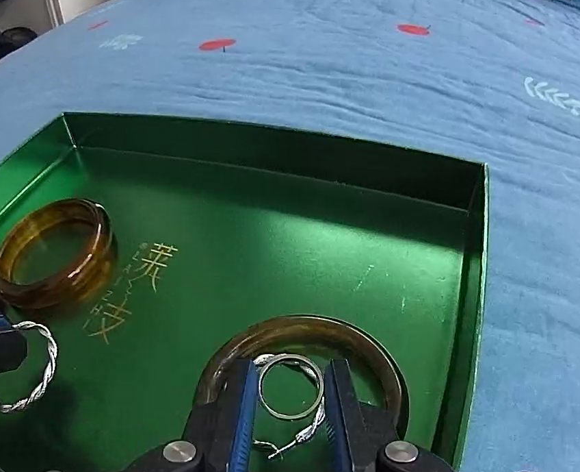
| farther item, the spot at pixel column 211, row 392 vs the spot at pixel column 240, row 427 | the spot at pixel column 211, row 392 |
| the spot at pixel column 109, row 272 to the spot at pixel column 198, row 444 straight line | 14.6 cm |
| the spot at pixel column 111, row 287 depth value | 19.4 cm |
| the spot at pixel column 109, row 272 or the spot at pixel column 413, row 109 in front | the spot at pixel column 109, row 272 |
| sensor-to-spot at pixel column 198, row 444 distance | 7.7 cm |
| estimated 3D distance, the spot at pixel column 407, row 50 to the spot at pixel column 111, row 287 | 39.6 cm |
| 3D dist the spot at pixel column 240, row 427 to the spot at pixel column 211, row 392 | 6.3 cm |
